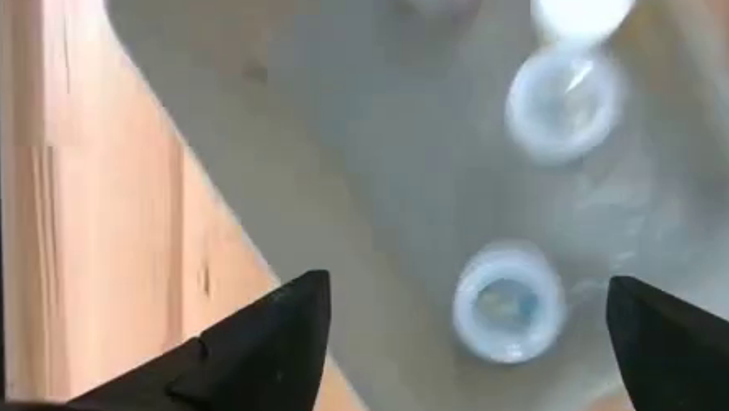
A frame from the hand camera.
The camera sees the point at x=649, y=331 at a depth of 84 millimetres.
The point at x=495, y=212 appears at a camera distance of 216 millimetres.
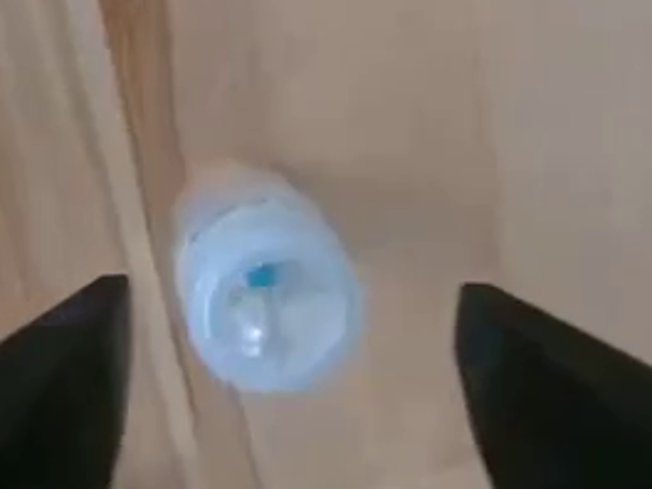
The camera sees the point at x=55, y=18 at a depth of 177 millimetres.
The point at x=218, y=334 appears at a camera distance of 141 millimetres.
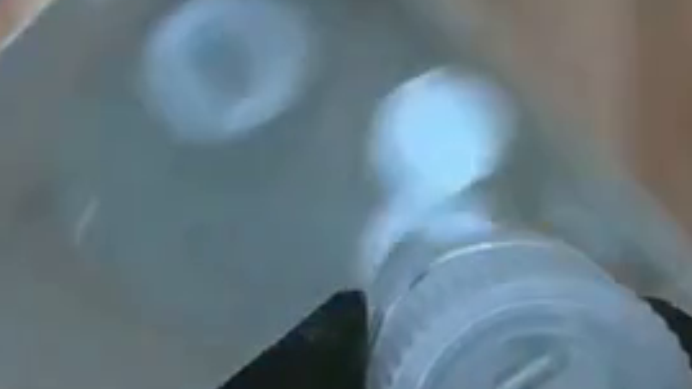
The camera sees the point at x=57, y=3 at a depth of 223 millimetres.
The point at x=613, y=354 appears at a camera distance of 82 millimetres.
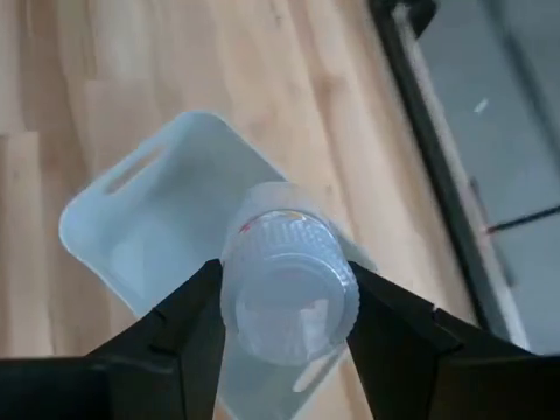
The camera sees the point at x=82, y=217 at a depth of 236 millimetres.
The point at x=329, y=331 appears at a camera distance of 86 millimetres.
